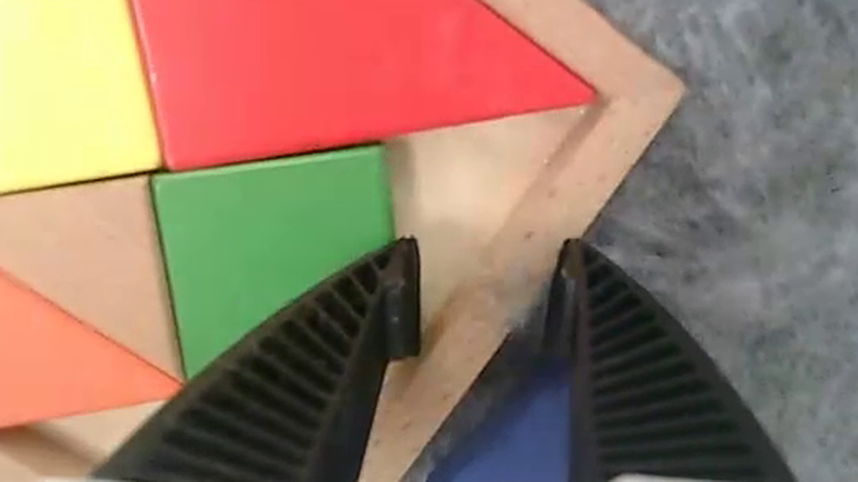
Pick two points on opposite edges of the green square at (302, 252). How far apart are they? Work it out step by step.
Actual size ≈ 3.6 cm
Edge pixels: (167, 277), (394, 236)
Size in the image = √((394 − 167)² + (277 − 236)²) = 231 px
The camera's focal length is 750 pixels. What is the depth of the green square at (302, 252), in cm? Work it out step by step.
Distance = focal length × actual size / size in the image = 750 × 3.6 / 231 = 11.7 cm
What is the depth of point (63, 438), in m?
0.13
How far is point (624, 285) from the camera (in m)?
0.11
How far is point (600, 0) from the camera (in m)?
0.13
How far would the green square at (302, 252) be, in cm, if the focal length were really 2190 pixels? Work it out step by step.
Distance = focal length × actual size / size in the image = 2190 × 3.6 / 231 = 34.1 cm
